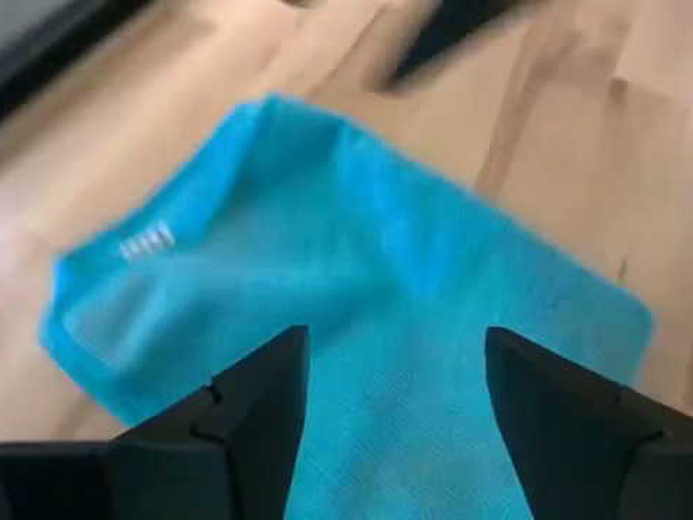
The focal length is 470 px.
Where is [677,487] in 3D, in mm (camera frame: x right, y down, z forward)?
(36, 25, 50)

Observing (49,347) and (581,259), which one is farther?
(581,259)

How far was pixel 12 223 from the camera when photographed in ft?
0.709

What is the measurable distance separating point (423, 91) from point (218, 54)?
0.121 m

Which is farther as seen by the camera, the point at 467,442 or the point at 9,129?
the point at 9,129

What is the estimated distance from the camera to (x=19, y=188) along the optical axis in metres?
0.226

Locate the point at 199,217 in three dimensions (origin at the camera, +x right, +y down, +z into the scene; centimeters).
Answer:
(-6.5, -1.9, 20.8)

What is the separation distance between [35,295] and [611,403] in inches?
8.48

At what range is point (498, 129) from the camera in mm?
246

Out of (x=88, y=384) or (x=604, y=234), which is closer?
(x=88, y=384)

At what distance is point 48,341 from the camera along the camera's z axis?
7.34 inches

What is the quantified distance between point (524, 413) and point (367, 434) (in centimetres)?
9.3

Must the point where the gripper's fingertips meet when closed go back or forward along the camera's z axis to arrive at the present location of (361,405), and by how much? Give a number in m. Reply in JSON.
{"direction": "forward", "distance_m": 0.062}

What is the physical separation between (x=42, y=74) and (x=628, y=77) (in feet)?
1.082

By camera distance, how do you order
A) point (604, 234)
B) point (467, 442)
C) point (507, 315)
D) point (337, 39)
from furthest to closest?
point (337, 39)
point (604, 234)
point (507, 315)
point (467, 442)

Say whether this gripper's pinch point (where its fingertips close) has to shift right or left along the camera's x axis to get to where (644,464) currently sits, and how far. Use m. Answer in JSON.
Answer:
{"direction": "right", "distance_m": 0.023}

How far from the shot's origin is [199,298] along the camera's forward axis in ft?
0.612

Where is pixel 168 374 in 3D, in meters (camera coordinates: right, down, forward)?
(-0.067, 0.043, 0.177)

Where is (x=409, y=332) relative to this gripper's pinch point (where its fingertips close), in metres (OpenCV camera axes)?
(0.013, 0.009, 0.077)

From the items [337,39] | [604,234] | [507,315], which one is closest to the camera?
[507,315]

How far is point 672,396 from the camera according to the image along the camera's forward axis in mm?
178

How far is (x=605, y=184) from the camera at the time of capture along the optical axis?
22.9 cm

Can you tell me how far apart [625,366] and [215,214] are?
18.3 cm

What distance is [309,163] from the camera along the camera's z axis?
0.222 m

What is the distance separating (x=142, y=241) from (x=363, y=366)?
11.0cm

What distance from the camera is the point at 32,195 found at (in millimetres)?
224

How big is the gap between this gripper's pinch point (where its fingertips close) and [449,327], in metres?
0.085
